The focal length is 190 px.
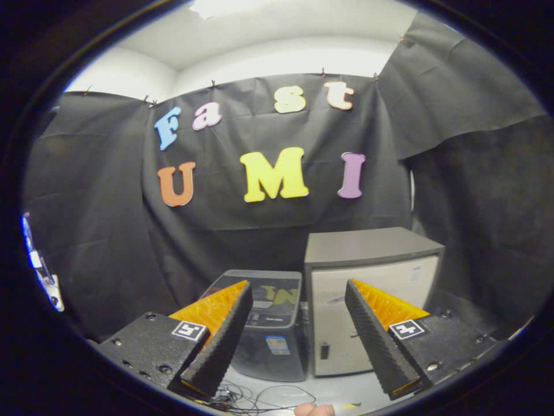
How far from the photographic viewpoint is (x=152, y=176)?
4.005 feet

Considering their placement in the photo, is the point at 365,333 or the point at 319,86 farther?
the point at 319,86

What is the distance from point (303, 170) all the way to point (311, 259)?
71.7cm

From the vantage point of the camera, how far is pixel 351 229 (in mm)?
1030

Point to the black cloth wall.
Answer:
[99,231]

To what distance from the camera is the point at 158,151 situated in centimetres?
123.4

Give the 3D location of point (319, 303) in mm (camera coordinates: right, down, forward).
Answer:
(115, 320, 468)

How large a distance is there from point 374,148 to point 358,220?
52.8 cm

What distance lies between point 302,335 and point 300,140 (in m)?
1.162

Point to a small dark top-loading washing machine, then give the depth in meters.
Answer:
(272, 329), 0.523 meters

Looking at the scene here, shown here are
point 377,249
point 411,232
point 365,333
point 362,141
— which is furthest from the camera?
point 362,141

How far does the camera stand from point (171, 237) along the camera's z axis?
1.202 meters

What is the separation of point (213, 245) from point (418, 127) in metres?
1.468

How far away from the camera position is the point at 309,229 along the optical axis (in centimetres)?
107.2

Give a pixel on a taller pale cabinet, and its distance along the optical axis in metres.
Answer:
[332,316], 0.461 metres

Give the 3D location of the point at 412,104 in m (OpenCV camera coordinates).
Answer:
(0.686, -0.644, 0.628)

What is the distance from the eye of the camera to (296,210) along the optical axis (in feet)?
3.519

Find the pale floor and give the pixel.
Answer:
[329, 392]

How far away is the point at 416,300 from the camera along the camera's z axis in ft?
1.246

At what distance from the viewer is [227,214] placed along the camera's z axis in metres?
1.155

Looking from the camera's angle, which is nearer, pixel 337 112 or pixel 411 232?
pixel 411 232
